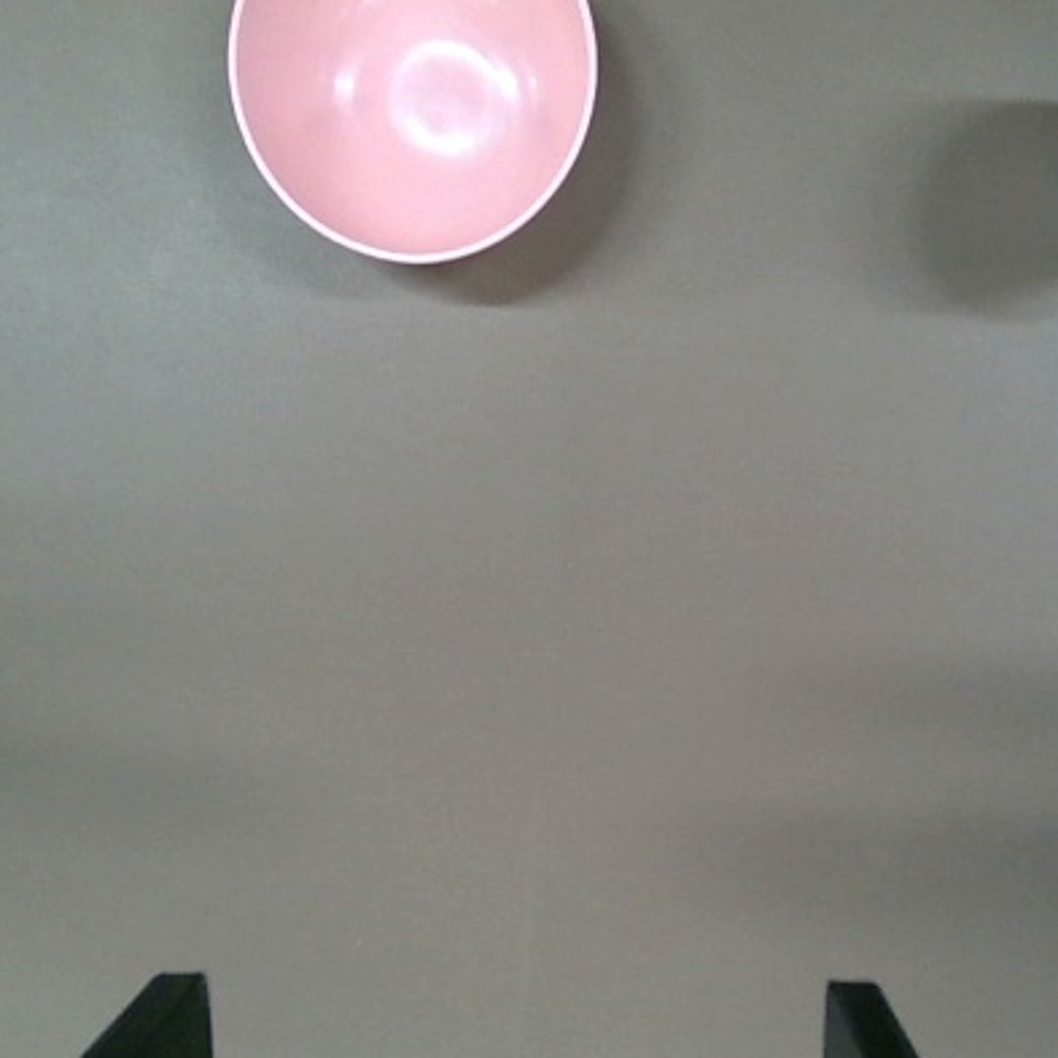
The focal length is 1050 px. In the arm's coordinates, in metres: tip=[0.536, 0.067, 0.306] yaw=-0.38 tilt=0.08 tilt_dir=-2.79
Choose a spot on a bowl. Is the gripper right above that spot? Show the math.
Bowl: at (413, 106)
Going straight down, the gripper lands at: (604, 642)
Offset right in the picture ≈ -0.076 m
Offset up in the picture ≈ 0.225 m
Picture right, in the arm's axes = (cos(yaw), sin(yaw)) = (cos(-0.38), sin(-0.38)) = (0.929, -0.371)
Picture up, in the arm's axes = (-sin(yaw), cos(yaw)) = (0.371, 0.929)
Move = offset right × picture right + offset up × picture up = -0.076 × (0.929, -0.371) + 0.225 × (0.371, 0.929) = (0.013, 0.237) m
New position = tip + move = (0.536, 0.067) + (0.013, 0.237) = (0.549, 0.304) m
Length of the move = √(0.013² + 0.237²) = 0.237 m
Lined up (within 0.02 m)? 0.237 ≥ 0.02, so no
